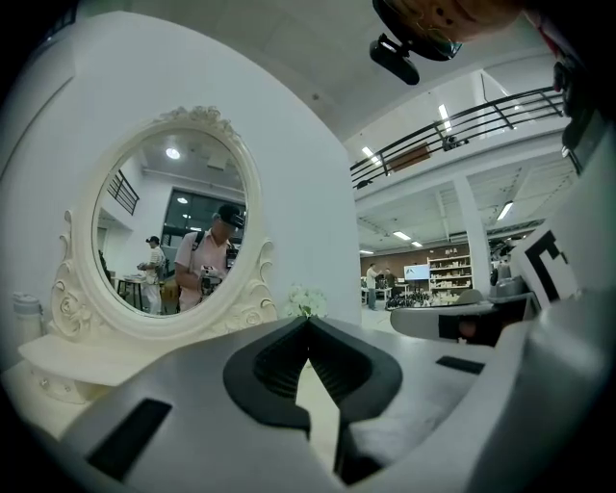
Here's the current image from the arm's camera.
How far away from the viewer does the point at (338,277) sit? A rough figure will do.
About 67 centimetres.
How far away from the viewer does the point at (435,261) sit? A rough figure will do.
About 453 centimetres.
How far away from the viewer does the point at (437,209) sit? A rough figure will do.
About 267 centimetres.
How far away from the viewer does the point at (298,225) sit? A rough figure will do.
About 56 centimetres.
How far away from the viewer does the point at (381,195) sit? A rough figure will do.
About 259 centimetres.
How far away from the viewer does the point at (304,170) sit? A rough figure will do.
About 64 centimetres.
